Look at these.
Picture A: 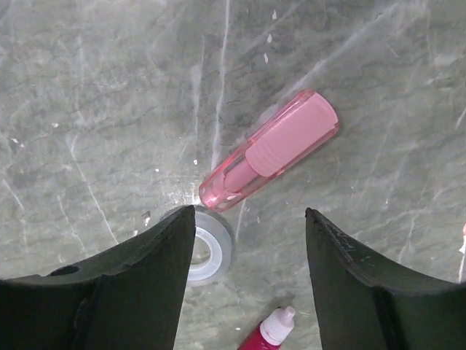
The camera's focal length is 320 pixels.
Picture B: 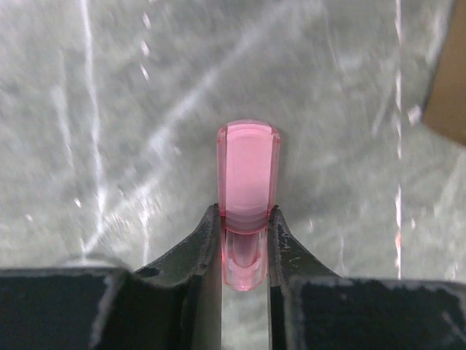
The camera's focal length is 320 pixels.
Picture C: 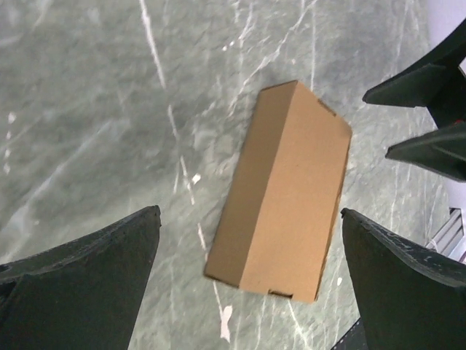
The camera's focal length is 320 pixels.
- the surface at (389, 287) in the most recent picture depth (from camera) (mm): 89
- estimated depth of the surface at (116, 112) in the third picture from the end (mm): 175
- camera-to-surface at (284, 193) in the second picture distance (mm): 154
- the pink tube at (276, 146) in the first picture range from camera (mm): 157
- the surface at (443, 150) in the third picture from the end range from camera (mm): 161
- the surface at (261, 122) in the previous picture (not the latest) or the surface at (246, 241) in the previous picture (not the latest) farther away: surface at (261, 122) in the previous picture (not the latest)
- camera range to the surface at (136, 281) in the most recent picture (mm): 126
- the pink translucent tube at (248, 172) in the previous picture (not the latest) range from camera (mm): 135
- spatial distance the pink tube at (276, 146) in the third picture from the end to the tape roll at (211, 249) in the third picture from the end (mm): 76
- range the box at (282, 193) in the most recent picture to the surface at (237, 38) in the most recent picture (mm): 154
